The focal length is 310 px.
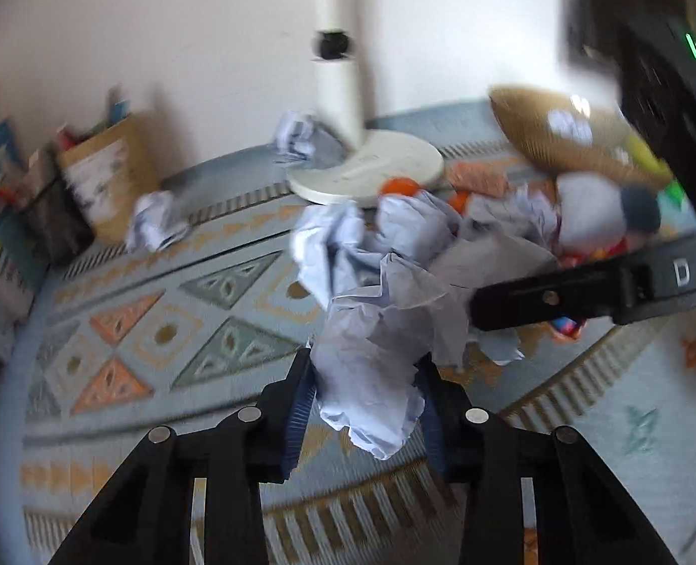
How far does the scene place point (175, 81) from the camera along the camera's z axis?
250 mm

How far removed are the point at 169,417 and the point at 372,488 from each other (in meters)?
0.116

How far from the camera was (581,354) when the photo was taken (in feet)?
0.469

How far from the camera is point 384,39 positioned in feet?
0.953

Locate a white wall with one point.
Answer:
[164,43]

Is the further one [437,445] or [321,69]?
[321,69]

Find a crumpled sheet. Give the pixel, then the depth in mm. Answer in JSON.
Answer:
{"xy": [370, 369], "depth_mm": 95}

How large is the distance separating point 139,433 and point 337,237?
16.3 centimetres

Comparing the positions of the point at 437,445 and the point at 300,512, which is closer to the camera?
the point at 437,445

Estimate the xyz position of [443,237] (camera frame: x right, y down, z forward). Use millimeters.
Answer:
(51, -24, 160)

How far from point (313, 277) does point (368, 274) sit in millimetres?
30

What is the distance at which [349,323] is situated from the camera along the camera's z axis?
0.105 metres

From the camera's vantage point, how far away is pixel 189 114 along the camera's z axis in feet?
0.932

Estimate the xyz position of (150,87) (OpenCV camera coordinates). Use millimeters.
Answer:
(-224, -216, 242)

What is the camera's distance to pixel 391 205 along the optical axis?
0.170 metres

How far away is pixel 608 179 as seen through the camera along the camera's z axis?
0.194 metres

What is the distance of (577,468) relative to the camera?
0.156ft

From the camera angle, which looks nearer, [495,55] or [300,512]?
[300,512]

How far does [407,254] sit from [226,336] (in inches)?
4.65
